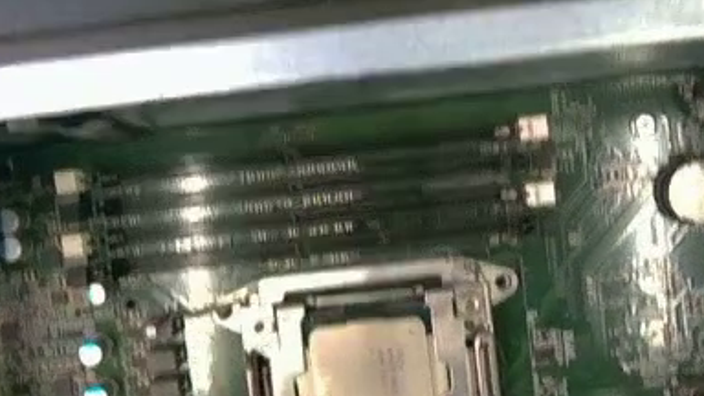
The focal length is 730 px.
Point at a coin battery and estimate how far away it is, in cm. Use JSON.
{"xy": [688, 191], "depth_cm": 24.1}
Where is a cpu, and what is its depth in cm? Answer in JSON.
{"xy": [373, 374], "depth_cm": 24.1}
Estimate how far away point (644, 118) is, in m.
0.245
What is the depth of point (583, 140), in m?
0.246
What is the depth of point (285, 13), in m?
0.096
